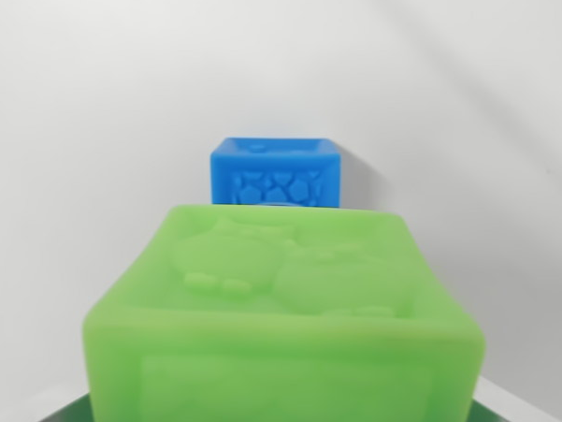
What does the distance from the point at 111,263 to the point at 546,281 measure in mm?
236

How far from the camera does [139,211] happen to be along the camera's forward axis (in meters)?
0.249

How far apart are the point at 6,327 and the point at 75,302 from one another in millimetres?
43

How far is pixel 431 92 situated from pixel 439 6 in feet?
0.127

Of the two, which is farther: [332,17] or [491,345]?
[491,345]

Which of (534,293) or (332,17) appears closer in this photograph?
(332,17)

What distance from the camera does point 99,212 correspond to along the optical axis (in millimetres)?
250

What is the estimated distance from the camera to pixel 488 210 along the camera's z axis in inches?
9.73

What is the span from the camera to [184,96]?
0.234m

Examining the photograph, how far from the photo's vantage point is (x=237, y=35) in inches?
8.91

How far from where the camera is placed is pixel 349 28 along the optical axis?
22.5 cm

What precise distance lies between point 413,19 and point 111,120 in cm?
15.3

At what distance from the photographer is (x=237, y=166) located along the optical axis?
0.631 ft

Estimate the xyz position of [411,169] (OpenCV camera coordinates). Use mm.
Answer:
(67, -21, 242)

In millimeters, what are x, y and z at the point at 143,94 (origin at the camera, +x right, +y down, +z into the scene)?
(-67, -57, 234)

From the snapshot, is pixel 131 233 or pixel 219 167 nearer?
pixel 219 167

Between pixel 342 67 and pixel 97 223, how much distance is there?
148mm

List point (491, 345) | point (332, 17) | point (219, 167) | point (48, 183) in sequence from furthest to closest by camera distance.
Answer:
point (491, 345) → point (48, 183) → point (332, 17) → point (219, 167)

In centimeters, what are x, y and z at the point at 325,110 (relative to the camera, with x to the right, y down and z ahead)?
(2.2, -5.0, 23.5)

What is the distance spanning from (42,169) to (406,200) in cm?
18.7

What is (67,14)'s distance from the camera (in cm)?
22.5

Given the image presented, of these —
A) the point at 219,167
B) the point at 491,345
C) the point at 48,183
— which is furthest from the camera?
the point at 491,345

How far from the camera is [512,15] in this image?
223 millimetres
